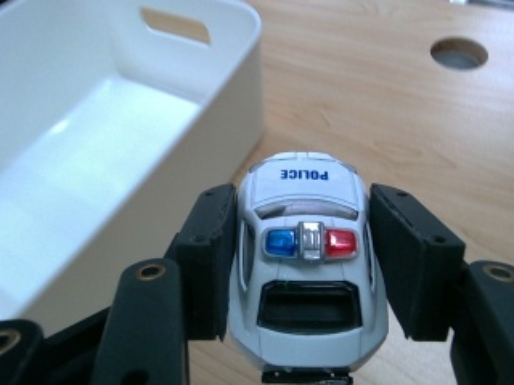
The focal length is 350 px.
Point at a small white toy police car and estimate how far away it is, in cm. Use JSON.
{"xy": [307, 312], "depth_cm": 7.9}
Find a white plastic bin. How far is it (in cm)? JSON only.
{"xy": [98, 108], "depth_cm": 32.1}
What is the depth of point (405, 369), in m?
0.186
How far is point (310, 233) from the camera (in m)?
0.082
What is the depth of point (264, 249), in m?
0.082
